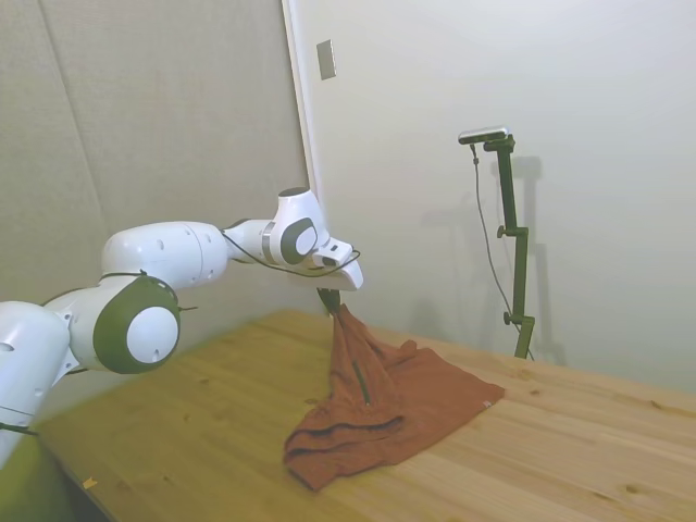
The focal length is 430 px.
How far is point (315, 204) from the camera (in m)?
0.927
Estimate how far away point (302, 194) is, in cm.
89.8
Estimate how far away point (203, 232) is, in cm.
66.2
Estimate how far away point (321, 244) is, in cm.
95.3
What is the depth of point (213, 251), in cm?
66.4
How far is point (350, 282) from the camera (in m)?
0.974
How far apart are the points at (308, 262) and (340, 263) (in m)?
0.078
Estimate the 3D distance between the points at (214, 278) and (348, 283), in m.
0.362
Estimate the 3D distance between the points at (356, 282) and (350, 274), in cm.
2.6
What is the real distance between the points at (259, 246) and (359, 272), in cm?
24.1
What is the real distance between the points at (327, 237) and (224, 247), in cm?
32.1
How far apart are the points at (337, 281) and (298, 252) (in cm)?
16.6
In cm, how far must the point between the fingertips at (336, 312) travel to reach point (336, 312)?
1.8
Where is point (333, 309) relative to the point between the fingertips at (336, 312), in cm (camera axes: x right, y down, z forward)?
-0.8, -1.0, -1.9
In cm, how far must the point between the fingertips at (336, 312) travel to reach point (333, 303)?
4.1
